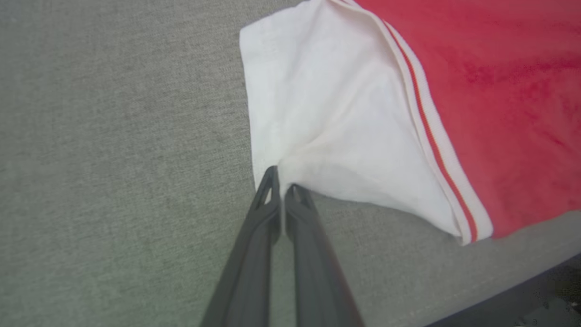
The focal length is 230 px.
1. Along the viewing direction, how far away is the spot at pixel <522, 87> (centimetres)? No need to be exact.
14
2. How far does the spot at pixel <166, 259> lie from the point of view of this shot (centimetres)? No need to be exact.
11
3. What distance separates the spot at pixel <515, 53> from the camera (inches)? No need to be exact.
5
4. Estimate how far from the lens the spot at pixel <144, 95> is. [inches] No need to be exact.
5
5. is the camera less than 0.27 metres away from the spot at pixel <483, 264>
yep
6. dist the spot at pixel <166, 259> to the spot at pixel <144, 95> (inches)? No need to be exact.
4
